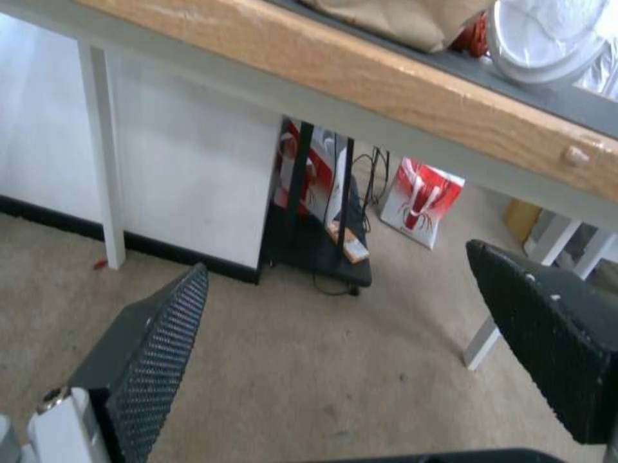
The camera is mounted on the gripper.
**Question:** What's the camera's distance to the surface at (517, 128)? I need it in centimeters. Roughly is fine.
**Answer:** 17 cm.

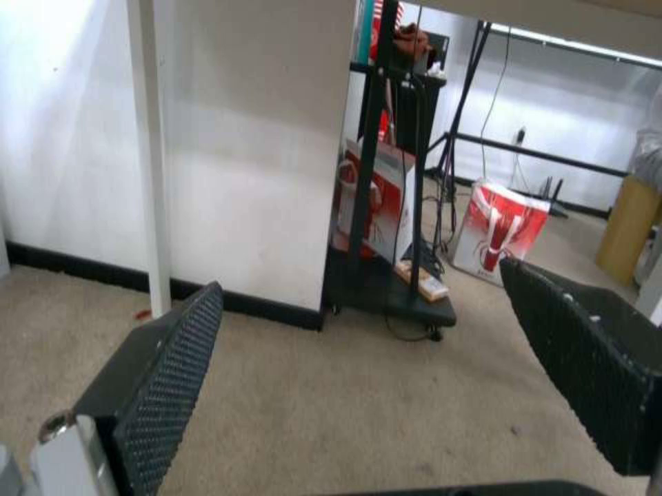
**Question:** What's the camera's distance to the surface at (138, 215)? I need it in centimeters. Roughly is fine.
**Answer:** 88 cm.

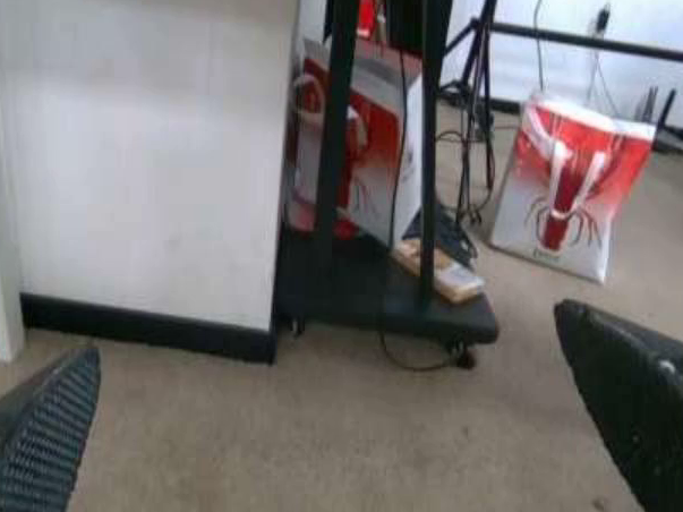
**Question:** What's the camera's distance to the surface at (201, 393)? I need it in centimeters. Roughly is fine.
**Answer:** 85 cm.

